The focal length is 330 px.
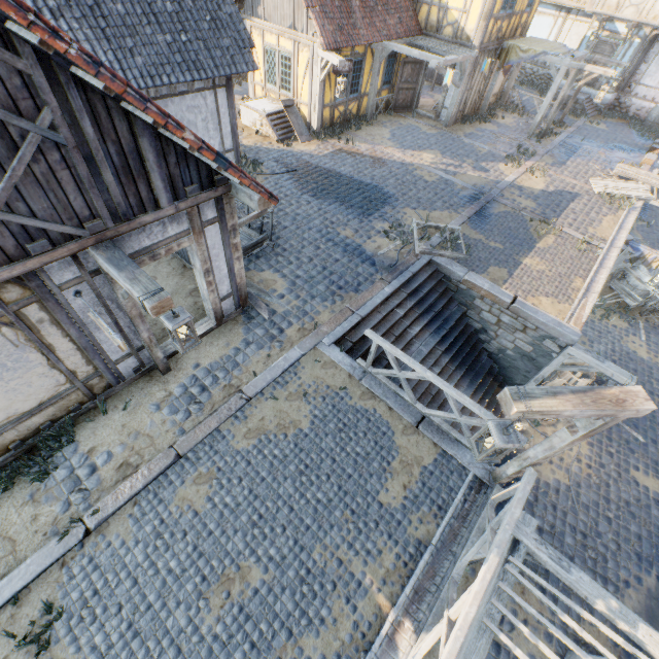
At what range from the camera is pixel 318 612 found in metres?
4.36

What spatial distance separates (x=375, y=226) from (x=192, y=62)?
619 centimetres

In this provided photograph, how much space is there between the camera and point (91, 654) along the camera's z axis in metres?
3.92

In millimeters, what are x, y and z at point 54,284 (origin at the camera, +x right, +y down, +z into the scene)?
(-3481, -566, 4164)

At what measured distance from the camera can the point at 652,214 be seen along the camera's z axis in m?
19.4

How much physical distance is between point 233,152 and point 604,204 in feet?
45.4

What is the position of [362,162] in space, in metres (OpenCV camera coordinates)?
(1.30, -6.52, 12.84)

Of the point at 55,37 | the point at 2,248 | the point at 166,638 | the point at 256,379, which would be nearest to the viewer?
the point at 55,37

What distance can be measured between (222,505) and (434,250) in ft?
26.1

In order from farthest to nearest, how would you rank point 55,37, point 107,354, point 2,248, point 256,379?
1. point 256,379
2. point 107,354
3. point 2,248
4. point 55,37

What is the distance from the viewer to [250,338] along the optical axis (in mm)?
7039

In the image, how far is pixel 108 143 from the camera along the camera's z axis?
11.7 ft

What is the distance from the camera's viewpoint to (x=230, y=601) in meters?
4.34

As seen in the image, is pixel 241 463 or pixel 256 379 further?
pixel 256 379

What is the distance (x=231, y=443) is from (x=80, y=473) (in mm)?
2260

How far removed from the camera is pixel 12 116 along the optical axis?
9.49 feet

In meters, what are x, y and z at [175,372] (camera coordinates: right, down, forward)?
(-2.97, 0.83, 6.36)

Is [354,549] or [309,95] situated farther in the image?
[309,95]

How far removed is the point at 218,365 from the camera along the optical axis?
21.5 feet

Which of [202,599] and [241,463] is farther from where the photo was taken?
[241,463]

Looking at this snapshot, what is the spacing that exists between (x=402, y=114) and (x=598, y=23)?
40.2 ft

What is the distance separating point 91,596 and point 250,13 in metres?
17.8

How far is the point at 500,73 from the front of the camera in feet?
52.9
